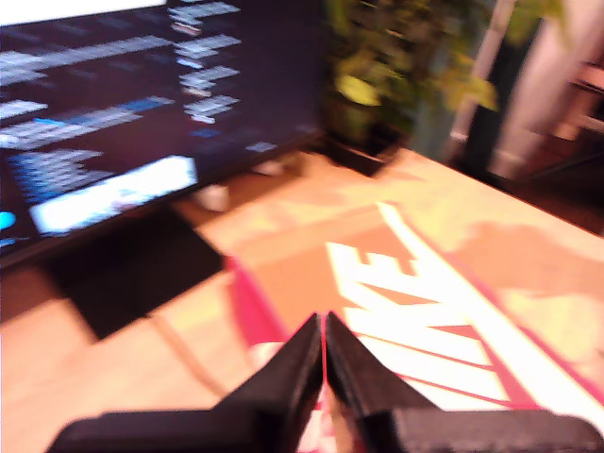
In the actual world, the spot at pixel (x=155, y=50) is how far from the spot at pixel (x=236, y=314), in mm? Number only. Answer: 289
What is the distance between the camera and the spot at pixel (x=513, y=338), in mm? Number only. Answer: 389
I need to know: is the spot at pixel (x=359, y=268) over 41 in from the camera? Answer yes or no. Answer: No.
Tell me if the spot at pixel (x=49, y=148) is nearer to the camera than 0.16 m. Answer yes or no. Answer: No.
